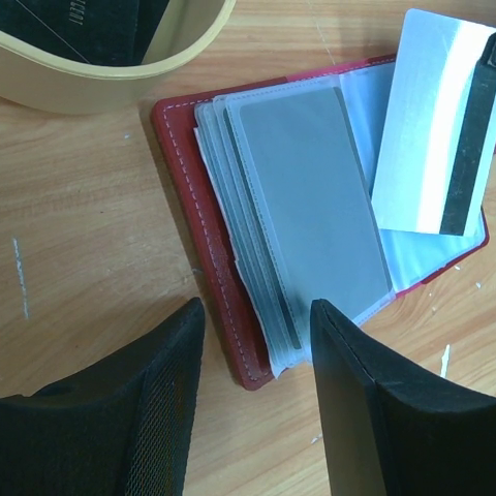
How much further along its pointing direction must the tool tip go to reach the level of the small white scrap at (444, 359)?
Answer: Roughly 2.3 cm.
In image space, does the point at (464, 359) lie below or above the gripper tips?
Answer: In the frame, the point at (464, 359) is below the gripper tips.
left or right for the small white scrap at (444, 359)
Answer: Should be right.
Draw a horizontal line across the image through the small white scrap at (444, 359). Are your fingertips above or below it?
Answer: The fingertips appear above the small white scrap at (444, 359) in the image.
